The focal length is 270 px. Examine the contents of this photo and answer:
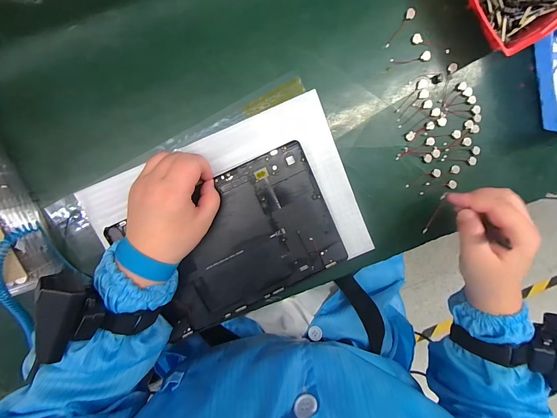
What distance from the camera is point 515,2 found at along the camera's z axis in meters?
0.29

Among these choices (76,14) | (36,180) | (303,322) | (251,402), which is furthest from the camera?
(303,322)

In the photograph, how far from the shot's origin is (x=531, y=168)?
1.133ft

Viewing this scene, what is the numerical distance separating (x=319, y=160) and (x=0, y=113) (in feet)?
1.05

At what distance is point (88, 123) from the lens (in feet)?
0.93

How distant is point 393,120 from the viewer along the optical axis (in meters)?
0.32

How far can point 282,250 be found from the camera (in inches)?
12.67

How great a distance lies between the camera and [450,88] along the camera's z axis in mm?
320

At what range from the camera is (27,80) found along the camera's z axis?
0.856 ft

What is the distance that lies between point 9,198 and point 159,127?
0.16 m

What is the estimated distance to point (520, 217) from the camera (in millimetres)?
250

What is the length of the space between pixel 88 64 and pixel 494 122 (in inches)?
17.99

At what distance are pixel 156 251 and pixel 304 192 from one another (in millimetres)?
169

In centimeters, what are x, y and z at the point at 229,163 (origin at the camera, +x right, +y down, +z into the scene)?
(-5.4, -5.0, 29.8)

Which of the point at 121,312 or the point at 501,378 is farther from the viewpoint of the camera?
the point at 501,378

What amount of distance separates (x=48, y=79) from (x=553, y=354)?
0.56m

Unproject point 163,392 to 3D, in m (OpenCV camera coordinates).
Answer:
(-0.117, 0.187, 0.273)

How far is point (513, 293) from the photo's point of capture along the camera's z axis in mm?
266

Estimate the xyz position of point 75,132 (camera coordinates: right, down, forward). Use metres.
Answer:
(-0.215, -0.080, 0.283)

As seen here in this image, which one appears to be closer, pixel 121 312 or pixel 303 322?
pixel 121 312

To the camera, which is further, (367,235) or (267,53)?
(367,235)

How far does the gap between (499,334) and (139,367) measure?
0.36 metres

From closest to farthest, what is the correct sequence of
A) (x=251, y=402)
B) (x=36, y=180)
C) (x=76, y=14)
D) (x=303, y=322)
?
(x=251, y=402) < (x=76, y=14) < (x=36, y=180) < (x=303, y=322)
